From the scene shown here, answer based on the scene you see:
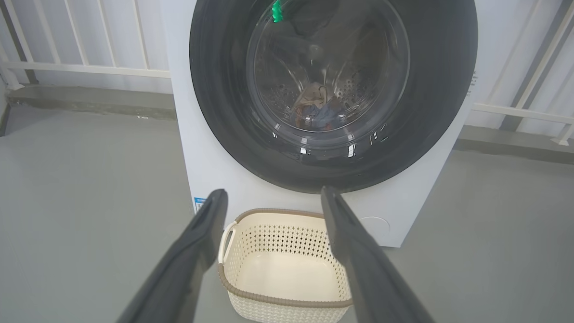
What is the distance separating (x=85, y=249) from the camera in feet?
1.866

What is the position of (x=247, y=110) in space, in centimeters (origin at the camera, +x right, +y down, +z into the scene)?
(-7.8, -10.2, 46.6)

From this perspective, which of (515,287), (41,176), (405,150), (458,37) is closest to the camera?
(458,37)

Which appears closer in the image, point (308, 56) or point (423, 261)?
point (308, 56)

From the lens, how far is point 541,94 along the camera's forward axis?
116.8cm

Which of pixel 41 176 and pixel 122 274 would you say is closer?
pixel 122 274

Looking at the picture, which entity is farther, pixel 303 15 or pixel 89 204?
pixel 89 204

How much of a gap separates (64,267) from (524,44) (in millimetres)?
1942

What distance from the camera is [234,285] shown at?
0.529 m

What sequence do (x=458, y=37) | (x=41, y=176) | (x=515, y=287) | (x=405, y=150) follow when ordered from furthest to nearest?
(x=41, y=176) → (x=515, y=287) → (x=405, y=150) → (x=458, y=37)

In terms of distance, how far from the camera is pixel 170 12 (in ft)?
1.249

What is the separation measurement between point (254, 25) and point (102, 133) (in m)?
1.064

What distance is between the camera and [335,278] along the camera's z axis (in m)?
0.575

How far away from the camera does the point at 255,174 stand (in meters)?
0.509

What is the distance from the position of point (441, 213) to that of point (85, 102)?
172.1cm

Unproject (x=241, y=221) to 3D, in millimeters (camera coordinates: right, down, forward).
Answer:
(-105, 139, 550)

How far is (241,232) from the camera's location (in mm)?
563

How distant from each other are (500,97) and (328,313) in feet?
4.839

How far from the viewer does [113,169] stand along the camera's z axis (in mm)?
846

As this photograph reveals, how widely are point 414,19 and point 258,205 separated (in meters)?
0.493

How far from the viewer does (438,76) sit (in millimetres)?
374

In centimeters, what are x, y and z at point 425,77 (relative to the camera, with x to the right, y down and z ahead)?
(23.1, -14.0, 38.6)

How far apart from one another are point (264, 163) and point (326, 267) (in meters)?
0.321
